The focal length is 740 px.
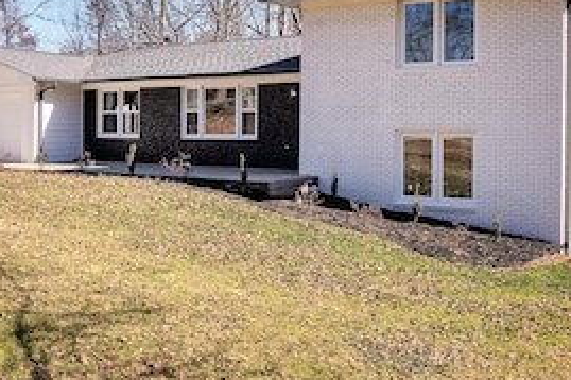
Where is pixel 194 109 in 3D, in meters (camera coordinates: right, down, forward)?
(-2.54, -2.27, 20.60)

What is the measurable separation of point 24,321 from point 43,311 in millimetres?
284

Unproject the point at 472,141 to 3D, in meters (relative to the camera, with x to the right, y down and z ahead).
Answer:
(3.76, -1.00, 14.88)

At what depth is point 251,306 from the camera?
24.8 ft

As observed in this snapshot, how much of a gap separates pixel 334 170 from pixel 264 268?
7.58 metres

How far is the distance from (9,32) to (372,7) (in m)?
32.0

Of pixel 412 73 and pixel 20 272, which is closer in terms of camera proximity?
pixel 20 272

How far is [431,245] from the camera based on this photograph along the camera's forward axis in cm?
1258

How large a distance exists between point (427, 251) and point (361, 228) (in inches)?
58.0

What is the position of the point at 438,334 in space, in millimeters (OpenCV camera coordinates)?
(1531, 1429, 7546)

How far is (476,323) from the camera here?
26.6 ft

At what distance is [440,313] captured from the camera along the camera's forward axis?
8363mm

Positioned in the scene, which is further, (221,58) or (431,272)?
(221,58)

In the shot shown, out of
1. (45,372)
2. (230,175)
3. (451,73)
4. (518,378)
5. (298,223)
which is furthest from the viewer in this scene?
(230,175)

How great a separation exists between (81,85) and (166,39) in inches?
578

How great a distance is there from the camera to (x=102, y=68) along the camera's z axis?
23.4 meters

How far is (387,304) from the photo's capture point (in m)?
8.44

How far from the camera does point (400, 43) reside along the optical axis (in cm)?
1548

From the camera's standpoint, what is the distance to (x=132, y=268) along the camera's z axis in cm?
835

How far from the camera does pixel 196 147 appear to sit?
20.4m

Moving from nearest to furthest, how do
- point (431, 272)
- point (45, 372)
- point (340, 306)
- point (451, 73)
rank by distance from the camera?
point (45, 372) → point (340, 306) → point (431, 272) → point (451, 73)

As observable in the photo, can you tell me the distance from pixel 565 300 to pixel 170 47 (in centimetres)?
1724

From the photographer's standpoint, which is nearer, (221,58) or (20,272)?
(20,272)
